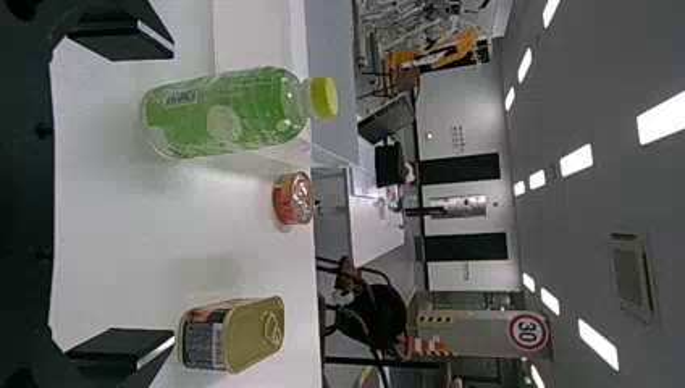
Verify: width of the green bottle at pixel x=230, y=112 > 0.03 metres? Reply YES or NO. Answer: YES
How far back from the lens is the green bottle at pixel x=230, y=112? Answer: approximately 259 millimetres
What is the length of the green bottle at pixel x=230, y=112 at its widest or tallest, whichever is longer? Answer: approximately 152 millimetres
